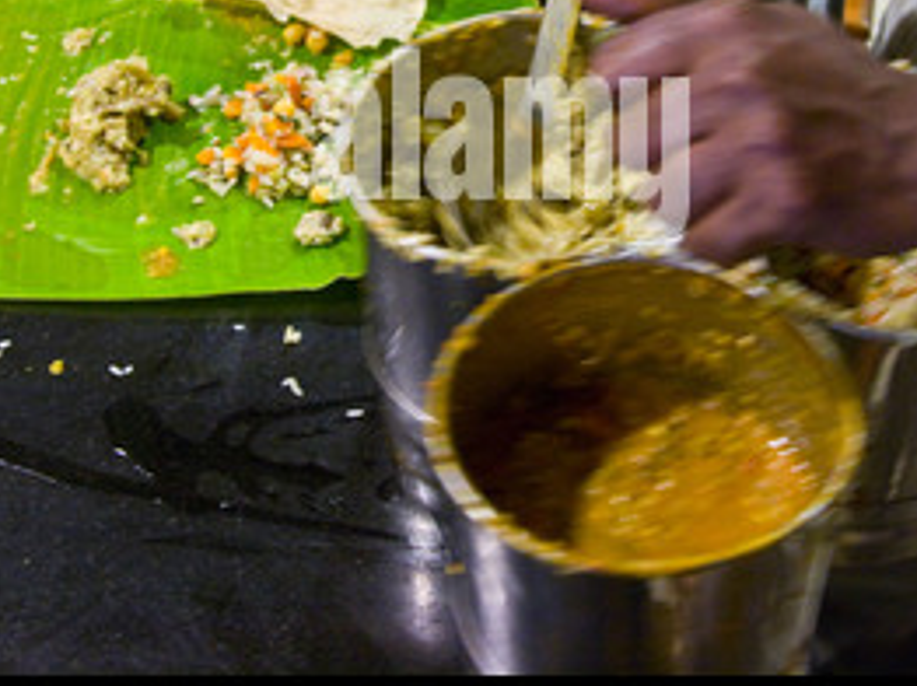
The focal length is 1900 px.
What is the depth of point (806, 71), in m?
0.58
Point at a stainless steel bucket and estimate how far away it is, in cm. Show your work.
Position in the image: (407, 253)
Edges: (414, 484), (449, 26)
Apparent size = √((449 - 414)² + (484 - 26)²) = 459 px
Real size ≈ 15.5 cm
Distance from the camera = focal length · real size / apparent size = 1900 · 15.5 / 459 = 64.2 cm
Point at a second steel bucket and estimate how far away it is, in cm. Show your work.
Position in the image: (638, 474)
Edges: (439, 362), (824, 582)
Apparent size = √((824 - 439)² + (582 - 362)²) = 443 px
Real size ≈ 13.7 cm
Distance from the camera = focal length · real size / apparent size = 1900 · 13.7 / 443 = 58.8 cm
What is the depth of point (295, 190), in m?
0.78
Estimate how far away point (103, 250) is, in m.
0.76
